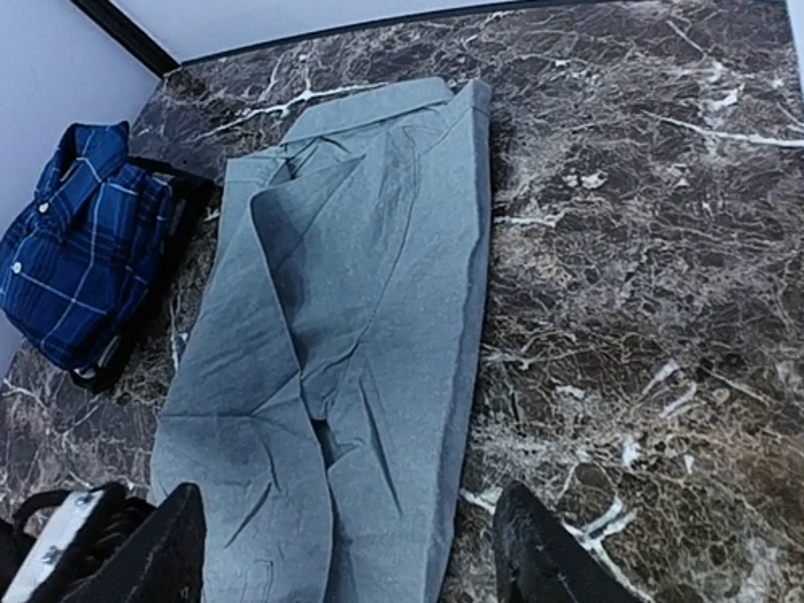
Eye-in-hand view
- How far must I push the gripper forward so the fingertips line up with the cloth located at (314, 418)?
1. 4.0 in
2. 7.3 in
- 2.
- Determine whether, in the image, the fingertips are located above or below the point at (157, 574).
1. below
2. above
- 2.
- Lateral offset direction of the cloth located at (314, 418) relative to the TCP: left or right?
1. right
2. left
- 2.
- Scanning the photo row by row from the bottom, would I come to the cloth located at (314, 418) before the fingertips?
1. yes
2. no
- 2.
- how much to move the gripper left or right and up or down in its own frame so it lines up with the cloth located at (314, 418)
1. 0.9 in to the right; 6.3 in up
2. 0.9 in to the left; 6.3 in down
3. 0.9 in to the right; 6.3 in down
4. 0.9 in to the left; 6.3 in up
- 2.
